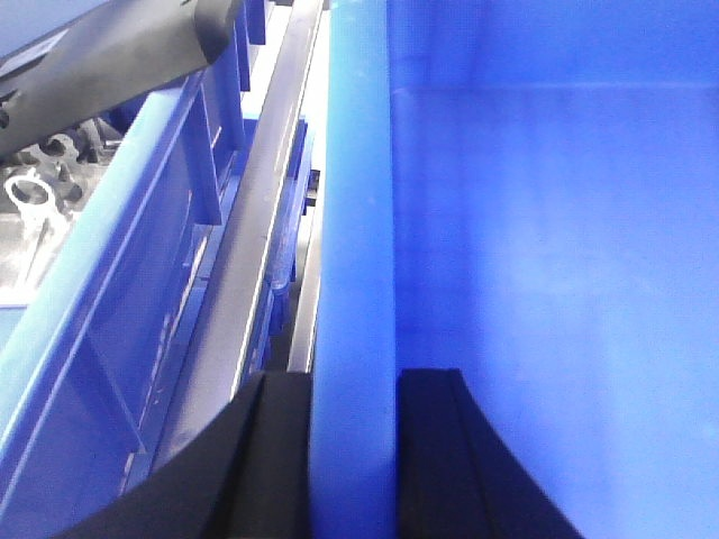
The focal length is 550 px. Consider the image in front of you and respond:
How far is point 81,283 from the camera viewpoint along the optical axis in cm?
19.3

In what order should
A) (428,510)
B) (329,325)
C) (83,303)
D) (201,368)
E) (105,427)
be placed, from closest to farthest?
(428,510) < (329,325) < (83,303) < (105,427) < (201,368)

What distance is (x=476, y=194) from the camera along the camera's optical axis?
0.304 m

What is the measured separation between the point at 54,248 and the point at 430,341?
27.5 centimetres

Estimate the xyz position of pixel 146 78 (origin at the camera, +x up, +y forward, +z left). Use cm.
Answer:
(8.6, 29.0, 10.4)

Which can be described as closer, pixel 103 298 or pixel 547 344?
pixel 103 298

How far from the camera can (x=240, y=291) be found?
0.393 m

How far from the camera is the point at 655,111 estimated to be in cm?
31.8

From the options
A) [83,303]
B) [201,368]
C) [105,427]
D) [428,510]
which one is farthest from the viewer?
[201,368]

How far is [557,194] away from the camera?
30.0 cm

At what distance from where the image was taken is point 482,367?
0.267 metres

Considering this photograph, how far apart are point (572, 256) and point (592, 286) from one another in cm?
1.8

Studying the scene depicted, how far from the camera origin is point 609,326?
27.1 cm

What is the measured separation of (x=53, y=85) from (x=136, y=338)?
143 mm

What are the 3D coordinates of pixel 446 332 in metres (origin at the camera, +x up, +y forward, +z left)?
(-0.044, 0.275, -0.049)

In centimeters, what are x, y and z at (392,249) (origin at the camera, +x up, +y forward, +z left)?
(-0.1, 12.2, -1.0)

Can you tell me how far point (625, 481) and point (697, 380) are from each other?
0.061 metres

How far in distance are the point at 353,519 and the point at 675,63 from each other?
32.4cm

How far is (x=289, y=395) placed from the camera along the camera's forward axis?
9.9 cm

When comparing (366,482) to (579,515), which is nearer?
(366,482)

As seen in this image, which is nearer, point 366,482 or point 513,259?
point 366,482

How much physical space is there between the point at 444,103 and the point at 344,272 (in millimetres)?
235

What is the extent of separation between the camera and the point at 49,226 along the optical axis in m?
0.397
